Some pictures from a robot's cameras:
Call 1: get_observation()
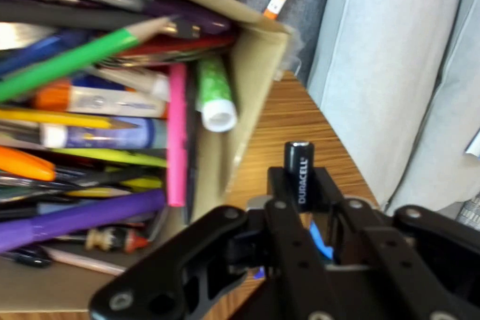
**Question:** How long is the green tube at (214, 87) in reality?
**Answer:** It's 0.052 m long.

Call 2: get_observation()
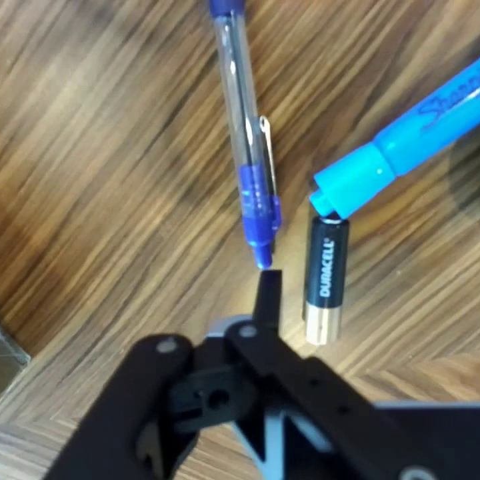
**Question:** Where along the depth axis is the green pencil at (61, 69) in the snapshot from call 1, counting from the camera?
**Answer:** Approximately 0.174 m.

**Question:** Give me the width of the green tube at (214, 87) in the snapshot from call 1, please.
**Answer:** About 0.021 m.

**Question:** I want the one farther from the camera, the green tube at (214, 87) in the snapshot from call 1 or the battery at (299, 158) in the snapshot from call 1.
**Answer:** That would be the green tube.

